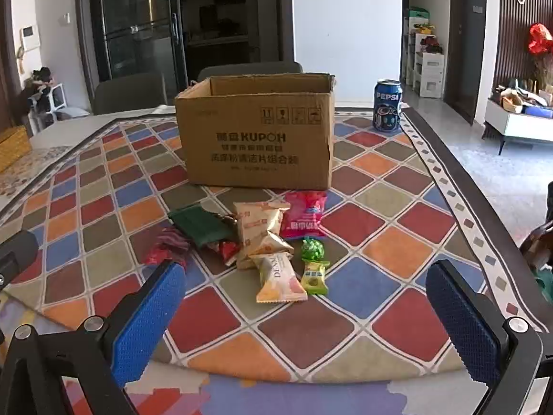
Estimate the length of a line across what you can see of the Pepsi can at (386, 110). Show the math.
Actual span ~ 11.7 cm
Edges: (385, 132), (388, 79)
Apparent span = sqrt((388 - 385)**2 + (132 - 79)**2) = 53 px
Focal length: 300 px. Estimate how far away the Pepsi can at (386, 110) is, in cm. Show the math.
Depth = focal length * actual span / apparent span = 300 * 11.7 / 53 = 66.2 cm
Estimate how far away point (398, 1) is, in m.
1.342
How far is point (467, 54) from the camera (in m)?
2.836
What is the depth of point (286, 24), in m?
1.445
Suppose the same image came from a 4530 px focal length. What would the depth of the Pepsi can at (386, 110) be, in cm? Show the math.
Depth = focal length * actual span / apparent span = 4530 * 11.7 / 53 = 1000.0 cm
